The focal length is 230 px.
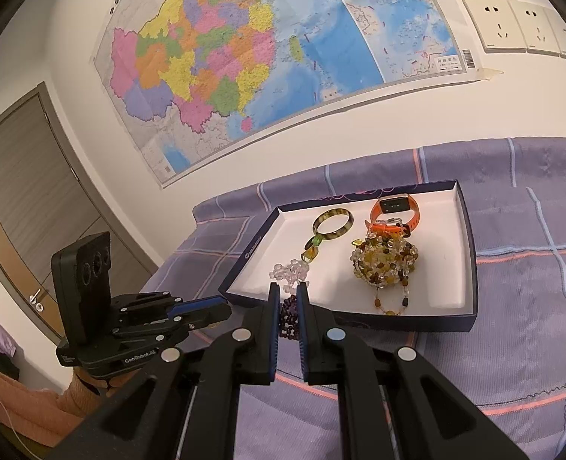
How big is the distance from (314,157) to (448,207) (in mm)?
263

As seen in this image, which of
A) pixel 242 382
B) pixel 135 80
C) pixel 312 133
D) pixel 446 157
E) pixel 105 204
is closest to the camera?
pixel 242 382

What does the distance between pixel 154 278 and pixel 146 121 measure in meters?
0.473

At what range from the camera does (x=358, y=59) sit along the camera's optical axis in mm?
261

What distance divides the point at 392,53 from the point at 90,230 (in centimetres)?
165.0

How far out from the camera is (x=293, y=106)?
36.7 centimetres

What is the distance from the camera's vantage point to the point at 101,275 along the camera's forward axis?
0.161m

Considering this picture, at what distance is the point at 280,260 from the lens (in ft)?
1.106

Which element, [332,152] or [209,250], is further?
[209,250]

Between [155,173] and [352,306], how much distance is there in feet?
2.655

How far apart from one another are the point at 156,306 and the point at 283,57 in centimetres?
39.9

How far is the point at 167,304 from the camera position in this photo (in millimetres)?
201

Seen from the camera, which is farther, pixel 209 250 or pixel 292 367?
pixel 209 250

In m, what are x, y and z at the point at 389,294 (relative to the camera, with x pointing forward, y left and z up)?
(0.206, -0.106, -0.064)

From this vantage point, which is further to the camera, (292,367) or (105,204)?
(105,204)

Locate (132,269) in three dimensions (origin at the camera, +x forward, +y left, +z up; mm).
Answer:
(1323, 1029, -266)

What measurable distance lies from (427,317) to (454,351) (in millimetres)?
44

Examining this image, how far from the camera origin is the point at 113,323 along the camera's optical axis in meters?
0.154

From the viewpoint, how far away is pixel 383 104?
295 mm

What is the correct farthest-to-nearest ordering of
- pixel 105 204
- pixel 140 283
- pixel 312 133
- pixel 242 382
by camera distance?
1. pixel 140 283
2. pixel 105 204
3. pixel 312 133
4. pixel 242 382

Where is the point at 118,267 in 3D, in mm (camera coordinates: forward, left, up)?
(1240, 1098, -249)

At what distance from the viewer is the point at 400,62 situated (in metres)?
0.234

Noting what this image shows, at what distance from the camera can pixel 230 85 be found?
38.3 centimetres
